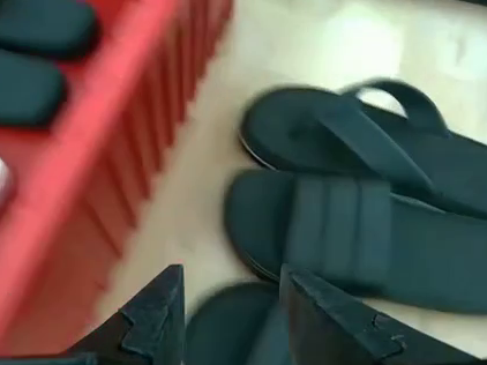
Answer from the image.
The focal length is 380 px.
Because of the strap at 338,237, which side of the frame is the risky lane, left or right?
right
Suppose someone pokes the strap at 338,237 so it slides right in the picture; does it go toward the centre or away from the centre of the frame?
away from the centre
